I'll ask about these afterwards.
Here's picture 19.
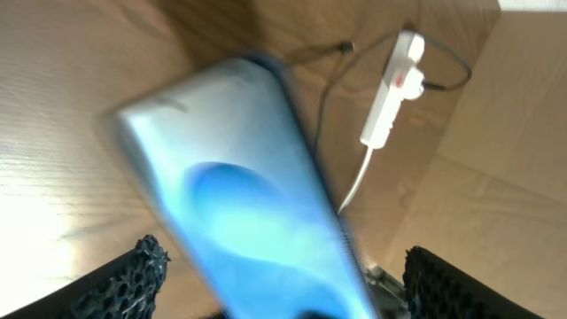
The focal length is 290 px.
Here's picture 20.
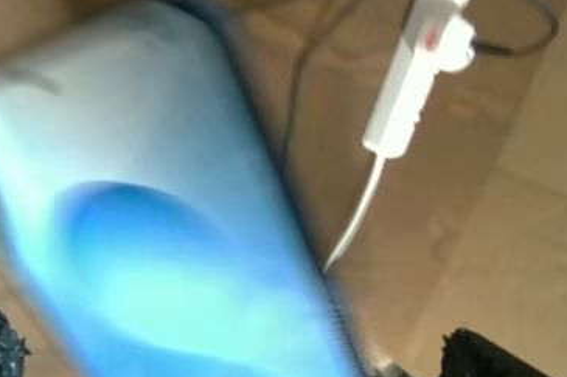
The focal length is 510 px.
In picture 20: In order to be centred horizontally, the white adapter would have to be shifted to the left.
